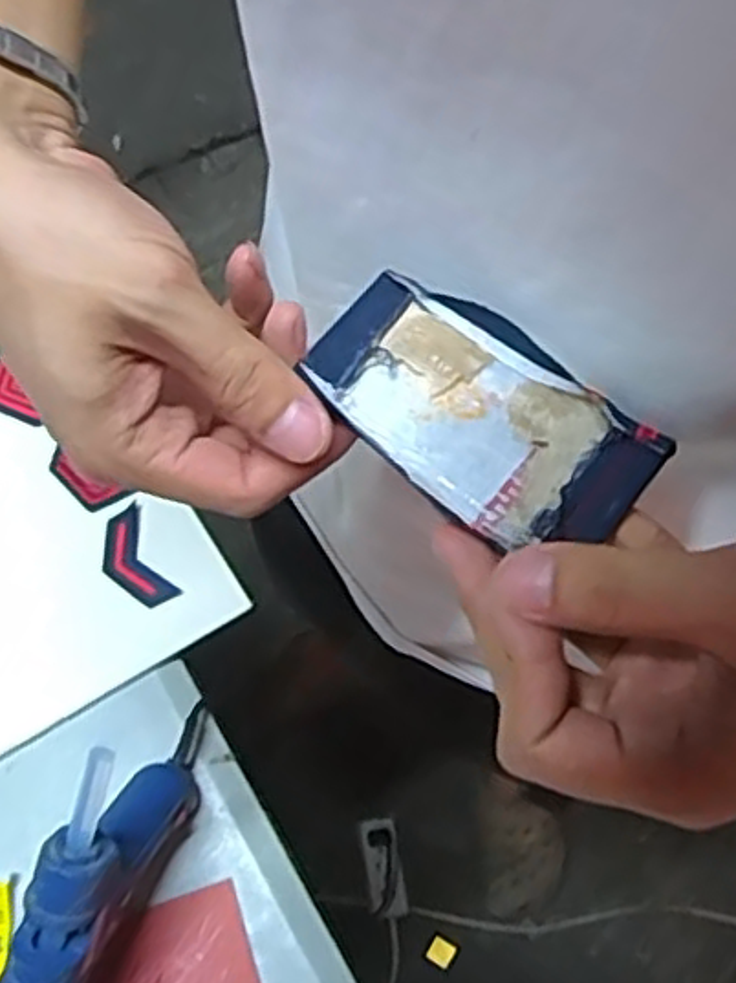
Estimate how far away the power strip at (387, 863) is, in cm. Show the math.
Edges: (376, 818), (393, 921)
Actual size ~ 12.3 cm
Apparent size = sqrt((393 - 376)**2 + (921 - 818)**2) = 104 px
Focal length ~ 1030 px
Depth = focal length * actual size / apparent size = 1030 * 12.3 / 104 = 121.8 cm
